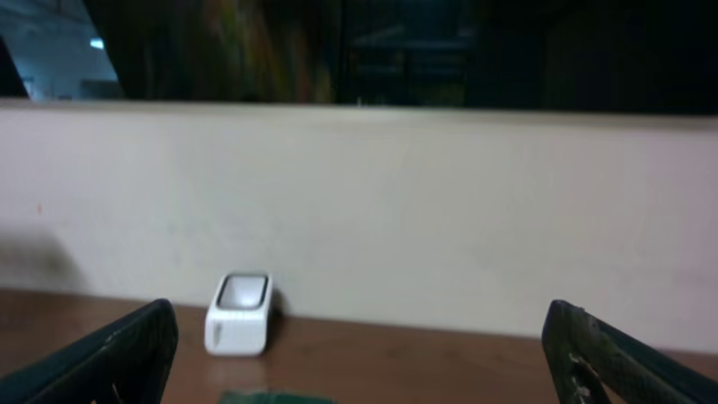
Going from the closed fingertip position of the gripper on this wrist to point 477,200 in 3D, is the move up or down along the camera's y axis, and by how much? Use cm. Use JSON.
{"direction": "up", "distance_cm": 3.5}

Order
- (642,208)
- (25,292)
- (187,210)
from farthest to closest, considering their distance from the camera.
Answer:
(25,292), (187,210), (642,208)

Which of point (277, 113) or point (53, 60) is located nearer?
point (277, 113)

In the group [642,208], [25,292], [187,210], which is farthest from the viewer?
[25,292]

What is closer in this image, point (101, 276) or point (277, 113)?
point (277, 113)

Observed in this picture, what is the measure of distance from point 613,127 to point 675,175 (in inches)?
4.78

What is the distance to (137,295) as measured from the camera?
2.304ft

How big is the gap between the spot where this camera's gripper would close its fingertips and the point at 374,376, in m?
0.46

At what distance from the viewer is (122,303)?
68.1 centimetres

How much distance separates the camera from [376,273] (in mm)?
637

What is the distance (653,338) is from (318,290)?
56.9cm

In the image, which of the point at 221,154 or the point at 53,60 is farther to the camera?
the point at 53,60

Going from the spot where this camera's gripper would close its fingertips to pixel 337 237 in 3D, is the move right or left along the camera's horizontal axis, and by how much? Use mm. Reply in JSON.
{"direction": "left", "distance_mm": 32}

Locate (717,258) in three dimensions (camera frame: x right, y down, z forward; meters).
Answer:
(0.567, 0.091, 0.567)

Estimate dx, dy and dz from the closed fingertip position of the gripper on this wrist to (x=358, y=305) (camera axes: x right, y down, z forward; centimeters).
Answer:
(0.5, 15.4, 55.6)

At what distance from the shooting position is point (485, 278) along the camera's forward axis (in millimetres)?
616

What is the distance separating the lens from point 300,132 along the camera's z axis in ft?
2.02

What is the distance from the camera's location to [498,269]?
61.1 centimetres

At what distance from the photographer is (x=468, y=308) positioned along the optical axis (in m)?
0.63

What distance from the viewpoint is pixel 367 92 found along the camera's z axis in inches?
29.35

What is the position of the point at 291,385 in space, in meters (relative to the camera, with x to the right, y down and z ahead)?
(-0.085, 0.243, 0.476)

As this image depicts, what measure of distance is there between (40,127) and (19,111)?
0.05 m

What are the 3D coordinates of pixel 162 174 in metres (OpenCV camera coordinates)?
(-0.352, -0.047, 0.658)

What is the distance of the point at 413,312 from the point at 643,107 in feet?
1.82

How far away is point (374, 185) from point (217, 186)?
0.28 m

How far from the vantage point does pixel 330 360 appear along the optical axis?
1.750 feet

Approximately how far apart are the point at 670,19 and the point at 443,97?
16.09 inches
